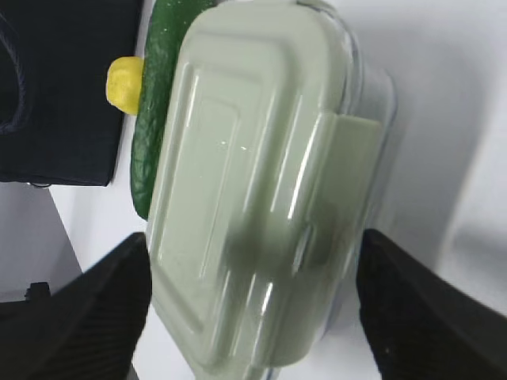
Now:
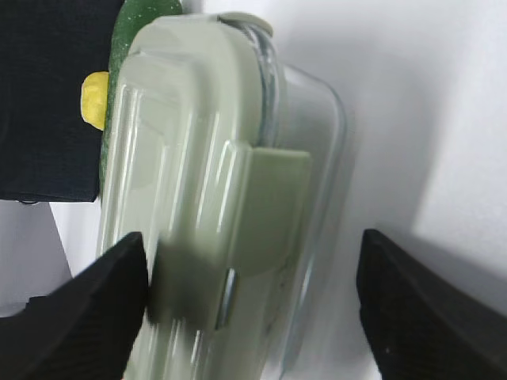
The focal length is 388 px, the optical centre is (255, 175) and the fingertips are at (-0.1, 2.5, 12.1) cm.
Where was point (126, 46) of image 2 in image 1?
[165, 30]
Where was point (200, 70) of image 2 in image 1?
[285, 48]
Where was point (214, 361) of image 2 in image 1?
[285, 309]
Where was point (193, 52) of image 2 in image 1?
[276, 32]
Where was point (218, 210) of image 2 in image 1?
[298, 177]
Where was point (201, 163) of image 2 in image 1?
[284, 132]
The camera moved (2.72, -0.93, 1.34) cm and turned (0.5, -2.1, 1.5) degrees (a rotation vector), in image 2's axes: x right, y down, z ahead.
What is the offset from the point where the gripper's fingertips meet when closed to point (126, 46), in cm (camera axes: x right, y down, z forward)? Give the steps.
Match in image 1: (165, 30)
Lens distortion: small
Corrected for the turn = (165, 30) rotated by (-0.5, 2.1, -1.5) degrees = (176, 37)
Shift in x = 176 - 126 = 50 px
Pixels from centre = 176 - 255 = -79 px
Depth = (focal length * move right - pixels from centre * move ahead) / shift = (388 * 2.72 - (-79) * 1.34) / 50 = (1055.36 - (-105.86)) / 50 = 1161.22 / 50 = 23.2 cm
Right of the camera = (x - centre x) * depth / focal length = (126 - 255) * 23.2 / 388 = -7.7 cm
Down from the camera = (y - centre y) * depth / focal length = (46 - 175) * 23.2 / 388 = -7.7 cm
Offset = (right, down, depth) - fingertips = (-7.7, -7.7, 23.2) - (-0.1, 2.5, 12.1) = (-7.6, -10.2, 11.1) cm
Between the fingers? no
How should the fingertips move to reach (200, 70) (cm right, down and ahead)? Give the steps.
Match in image 1: (285, 48)
Lens distortion: small
Corrected for the turn = (285, 48) rotated by (-0.5, 2.1, -1.5) degrees = (296, 50)
Shift in x = 296 - 200 = 96 px
Pixels from centre = 296 - 255 = 41 px
Depth = (focal length * move right - pixels from centre * move ahead) / shift = (388 * 2.72 - 41 * 1.34) / 96 = (1055.36 - 54.94) / 96 = 1000.42 / 96 = 10.4 cm
Right of the camera = (x - centre x) * depth / focal length = (200 - 255) * 10.4 / 388 = -1.5 cm
Down from the camera = (y - centre y) * depth / focal length = (70 - 175) * 10.4 / 388 = -2.8 cm
Offset = (right, down, depth) - fingertips = (-1.5, -2.8, 10.4) - (-0.1, 2.5, 12.1) = (-1.4, -5.3, -1.7) cm
Between the fingers? no
